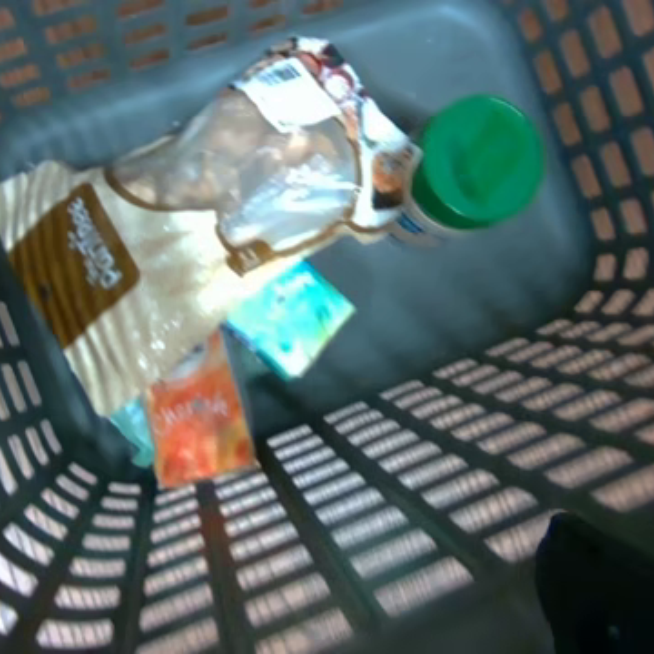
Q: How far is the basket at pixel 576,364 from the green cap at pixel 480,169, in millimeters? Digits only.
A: 110
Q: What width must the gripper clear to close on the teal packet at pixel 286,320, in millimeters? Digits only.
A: 54
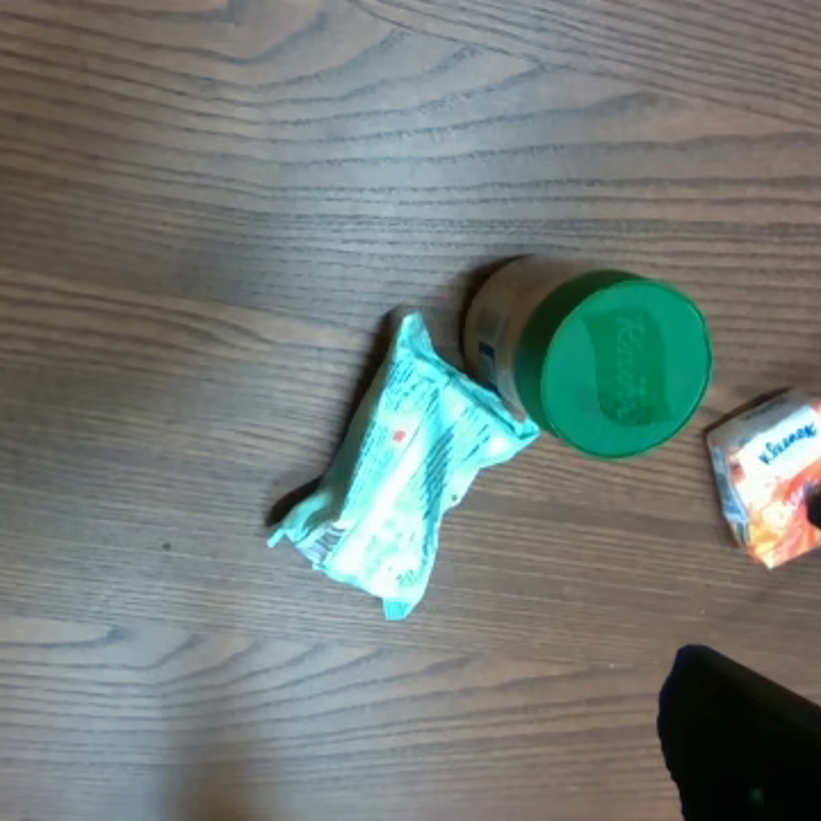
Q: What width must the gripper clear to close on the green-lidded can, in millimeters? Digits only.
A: 59
